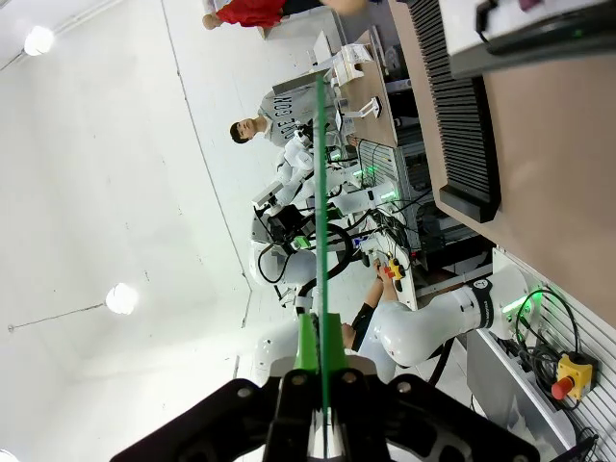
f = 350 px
The nearer to the camera, of the spot at [213, 404] and the spot at [554, 100], is the spot at [213, 404].
Checking the spot at [464, 128] against the spot at [75, 218], the farther from the camera turns out to be the spot at [75, 218].
The estimated distance from the spot at [377, 213] to the spot at [402, 384] is 238 cm.
From the lens, the spot at [402, 384] is about 10 cm away.
The camera depth at the spot at [377, 213] is 242 cm.
The distance from the spot at [464, 128] to the spot at [75, 218] is 580 cm.
The spot at [213, 404] and the spot at [398, 330] are 70 cm apart.
Looking through the camera, the spot at [398, 330] is about 74 cm away.
